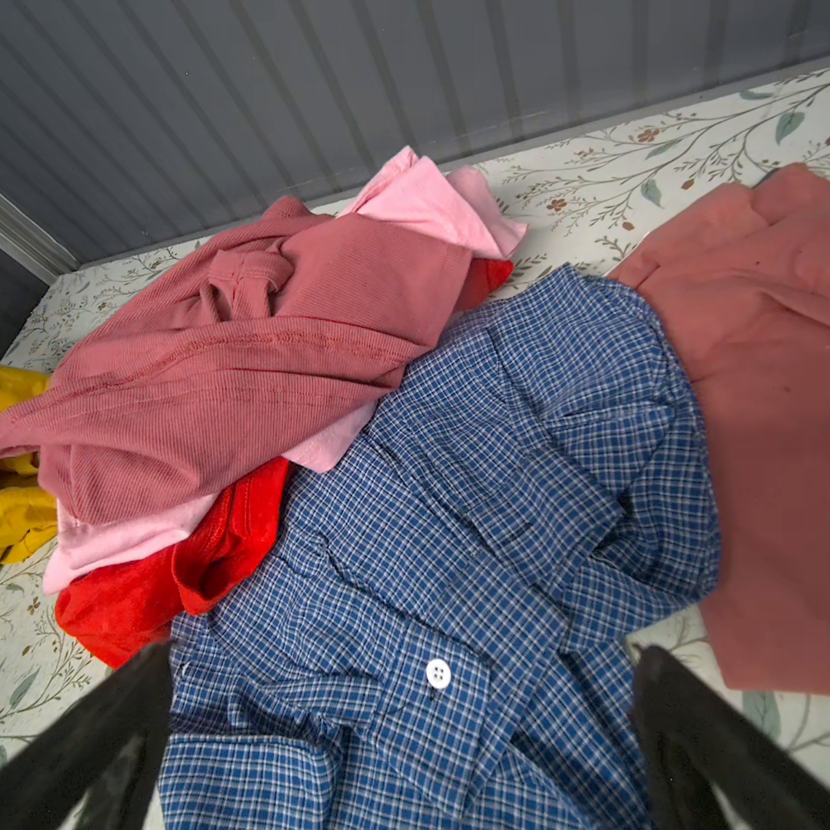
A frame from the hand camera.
Sorting detections by x descending, would the shiny red cloth near (116, 609) come before or after an object sitting exactly at the image centre?
=> after
Moving the dusty rose garment near (203, 382) away from the photo's centre by pushing: which side is the pusher on, left or right?
=> right
